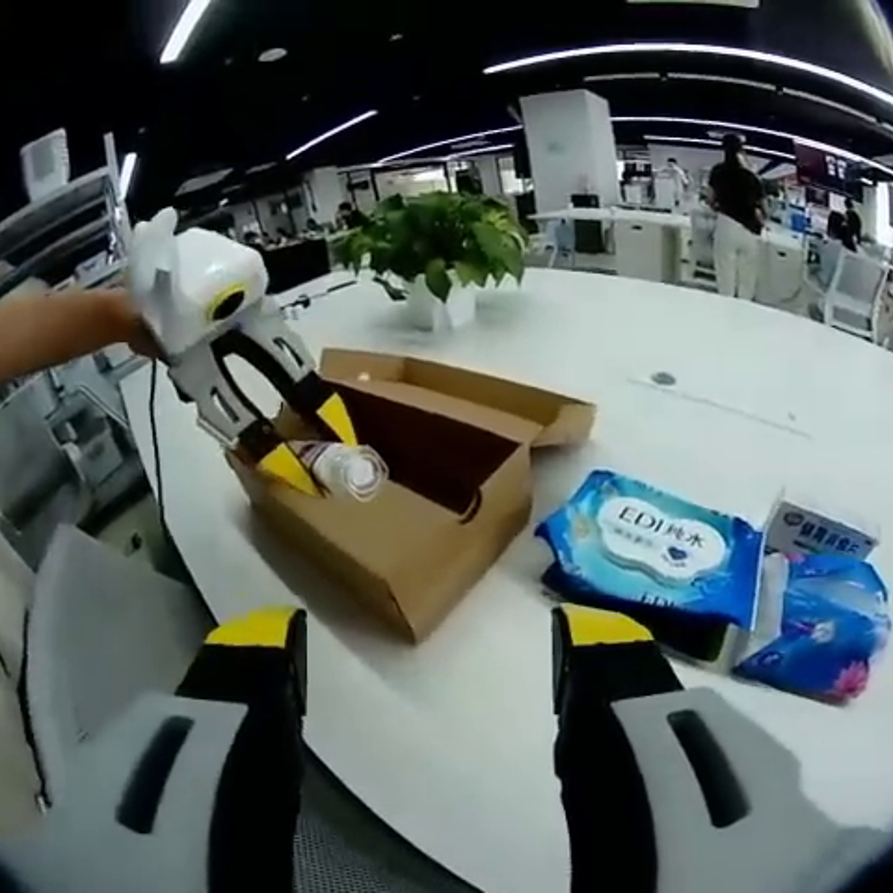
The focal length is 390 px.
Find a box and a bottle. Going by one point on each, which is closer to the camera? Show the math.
Box: pixel (453, 432), depth: about 34.7 cm
Bottle: pixel (345, 469), depth: about 22.1 cm
Depths: 22.1 < 34.7
Answer: bottle
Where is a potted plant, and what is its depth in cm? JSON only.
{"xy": [436, 246], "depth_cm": 64.7}
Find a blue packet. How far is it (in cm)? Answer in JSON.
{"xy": [631, 544], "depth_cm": 25.1}
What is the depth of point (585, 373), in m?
0.545
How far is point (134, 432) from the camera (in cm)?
72.4
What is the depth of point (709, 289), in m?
2.148
